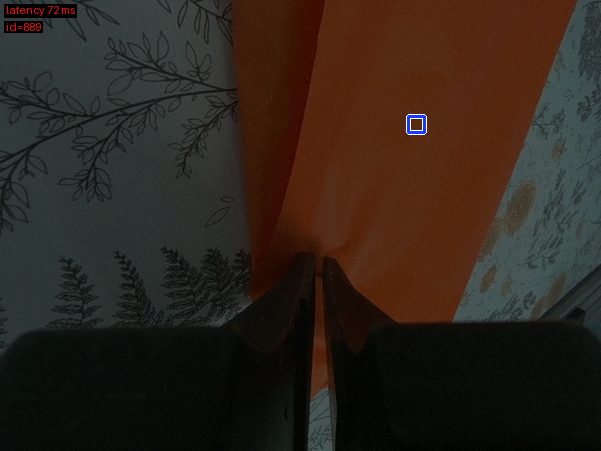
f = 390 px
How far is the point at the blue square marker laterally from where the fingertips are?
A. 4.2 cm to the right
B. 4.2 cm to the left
A
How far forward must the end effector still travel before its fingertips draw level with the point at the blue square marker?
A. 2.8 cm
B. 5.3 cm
B
